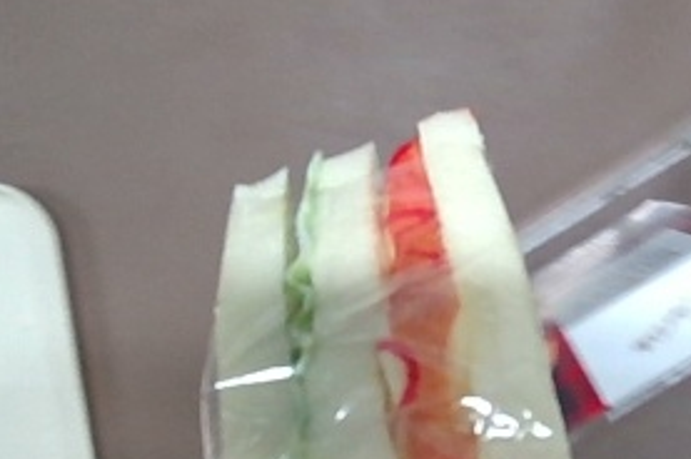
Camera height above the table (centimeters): 51.0
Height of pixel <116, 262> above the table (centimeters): 0.0
